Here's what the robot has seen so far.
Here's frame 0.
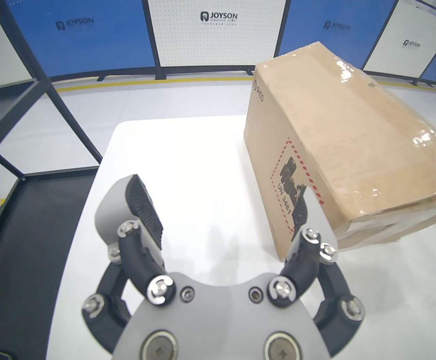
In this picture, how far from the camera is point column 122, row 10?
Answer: Around 1.46 meters.
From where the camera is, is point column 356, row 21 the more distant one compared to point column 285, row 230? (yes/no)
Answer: Yes.
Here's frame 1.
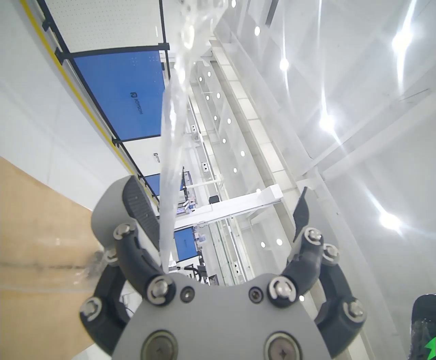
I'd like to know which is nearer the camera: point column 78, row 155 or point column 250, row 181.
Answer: Point column 78, row 155.
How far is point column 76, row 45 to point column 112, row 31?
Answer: Around 0.42 meters.
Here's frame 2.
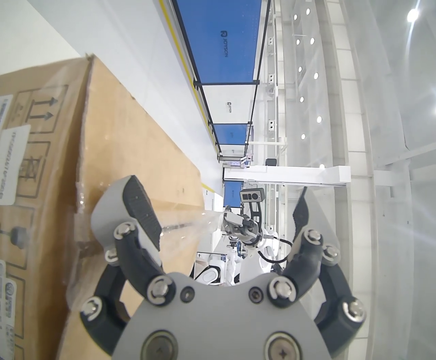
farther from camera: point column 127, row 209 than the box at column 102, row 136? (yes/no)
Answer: No.
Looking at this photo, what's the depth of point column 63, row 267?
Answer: Around 0.09 meters.
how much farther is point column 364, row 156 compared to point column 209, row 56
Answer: Around 2.35 meters.
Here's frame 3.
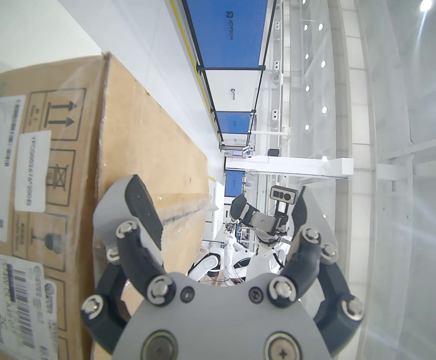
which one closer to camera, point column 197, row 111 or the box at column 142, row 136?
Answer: The box at column 142, row 136.
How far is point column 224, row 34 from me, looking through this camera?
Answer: Around 2.14 meters.
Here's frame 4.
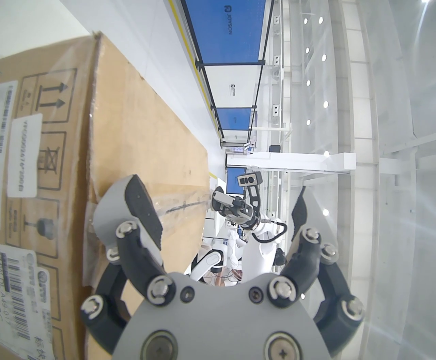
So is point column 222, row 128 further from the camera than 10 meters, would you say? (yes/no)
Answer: No.
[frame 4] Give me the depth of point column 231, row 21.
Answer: Around 1.99 meters.
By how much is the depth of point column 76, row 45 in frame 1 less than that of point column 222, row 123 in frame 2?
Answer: 2.68 meters.
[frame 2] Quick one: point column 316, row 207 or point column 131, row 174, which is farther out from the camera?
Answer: Point column 131, row 174.
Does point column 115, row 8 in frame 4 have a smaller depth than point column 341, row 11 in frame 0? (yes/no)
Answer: Yes.
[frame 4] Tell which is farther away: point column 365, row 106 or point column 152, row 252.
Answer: Point column 365, row 106.
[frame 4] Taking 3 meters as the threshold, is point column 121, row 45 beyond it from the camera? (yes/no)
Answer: No.
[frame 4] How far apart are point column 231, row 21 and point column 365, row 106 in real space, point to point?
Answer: Around 4.36 meters.
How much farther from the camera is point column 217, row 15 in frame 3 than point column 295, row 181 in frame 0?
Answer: 1.71 meters.
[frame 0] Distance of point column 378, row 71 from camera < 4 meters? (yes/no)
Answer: Yes.
